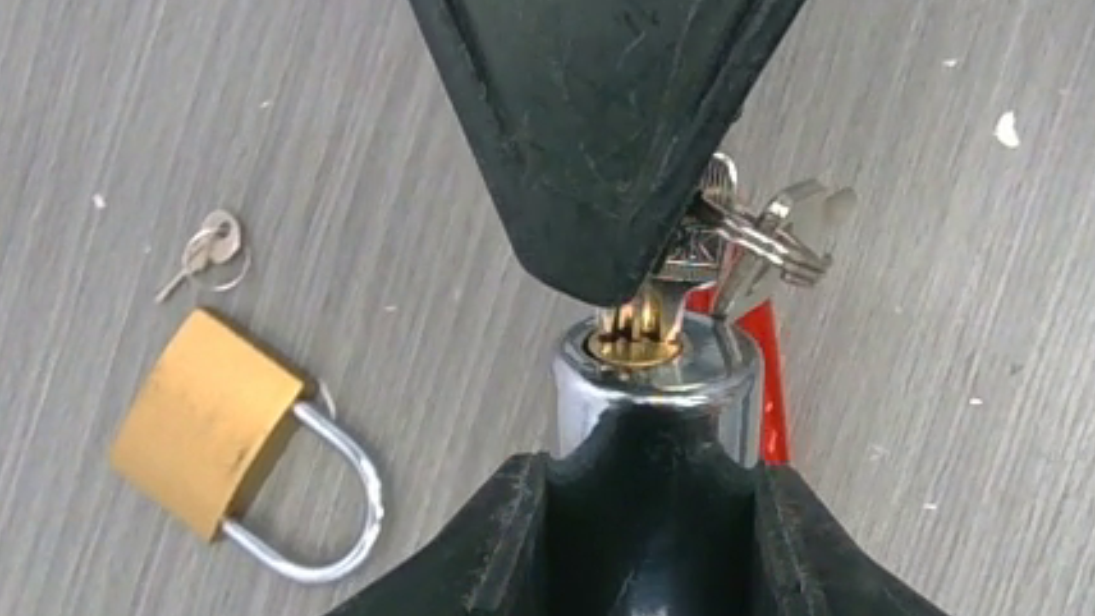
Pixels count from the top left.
Which half of the photo should I crop off to keep the brass padlock located at (221, 402), left or right? -> right
Suppose you tipped the photo onto its side so its top edge faced right. Which of the small key located at (213, 246) or the brass padlock located at (221, 402) would sit nearer the right edge? -> the small key
Suppose a fan blew on the small key located at (213, 246) from the side that faces away from the centre of the picture. Which way would it get pushed, right or left? -> right
